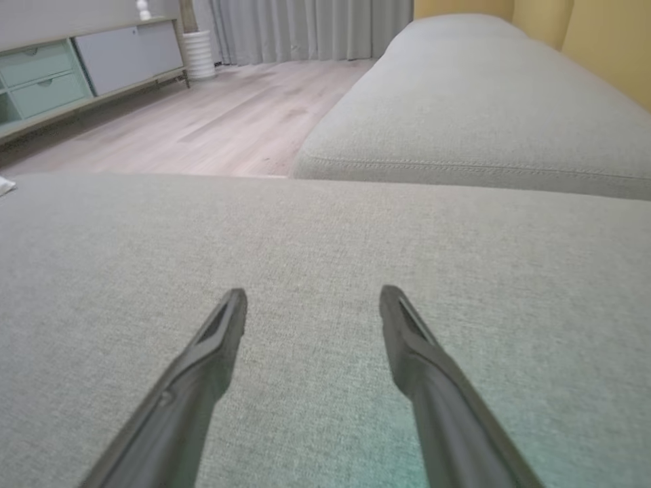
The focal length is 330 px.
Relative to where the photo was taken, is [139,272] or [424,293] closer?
[424,293]

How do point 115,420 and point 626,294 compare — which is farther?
point 626,294

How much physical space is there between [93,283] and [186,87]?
3.091 metres

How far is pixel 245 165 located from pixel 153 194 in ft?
3.551

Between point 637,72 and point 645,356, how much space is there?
809mm

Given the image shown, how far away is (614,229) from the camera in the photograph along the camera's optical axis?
236mm

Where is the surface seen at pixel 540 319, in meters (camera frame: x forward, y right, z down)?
(0.163, 0.105, 0.037)

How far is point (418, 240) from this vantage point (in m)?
0.224

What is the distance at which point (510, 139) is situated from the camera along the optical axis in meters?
0.446

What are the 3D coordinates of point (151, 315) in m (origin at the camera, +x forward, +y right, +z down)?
(0.178, -0.097, 0.040)

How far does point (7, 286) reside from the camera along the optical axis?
21.2cm

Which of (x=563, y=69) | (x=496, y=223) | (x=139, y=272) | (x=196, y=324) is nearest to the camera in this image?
(x=196, y=324)

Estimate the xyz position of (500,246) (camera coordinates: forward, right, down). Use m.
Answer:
(0.216, 0.110, 0.002)

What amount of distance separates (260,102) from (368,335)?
2278mm

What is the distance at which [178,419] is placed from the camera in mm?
62

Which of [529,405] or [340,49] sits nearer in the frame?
[529,405]

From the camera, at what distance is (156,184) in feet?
1.164

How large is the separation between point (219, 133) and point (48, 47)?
101.7 cm

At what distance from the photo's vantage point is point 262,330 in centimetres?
16.5

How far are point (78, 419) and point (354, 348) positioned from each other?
4.95 inches

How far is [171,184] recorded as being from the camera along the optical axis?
1.157ft

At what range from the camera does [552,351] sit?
14.8 centimetres

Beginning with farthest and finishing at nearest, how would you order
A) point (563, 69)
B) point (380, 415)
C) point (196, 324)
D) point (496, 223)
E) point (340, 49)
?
point (340, 49), point (563, 69), point (496, 223), point (196, 324), point (380, 415)
